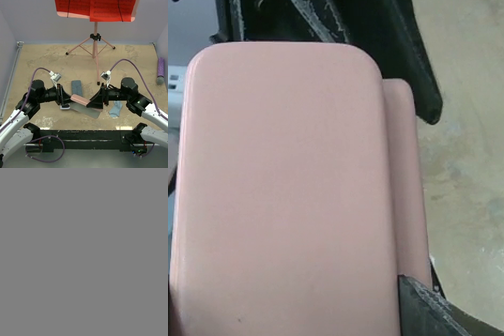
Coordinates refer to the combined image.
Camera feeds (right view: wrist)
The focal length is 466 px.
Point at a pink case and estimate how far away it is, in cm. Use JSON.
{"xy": [288, 157], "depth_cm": 14.8}
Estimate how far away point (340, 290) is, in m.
0.136
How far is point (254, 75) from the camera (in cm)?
15.7
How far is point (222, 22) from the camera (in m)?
0.210
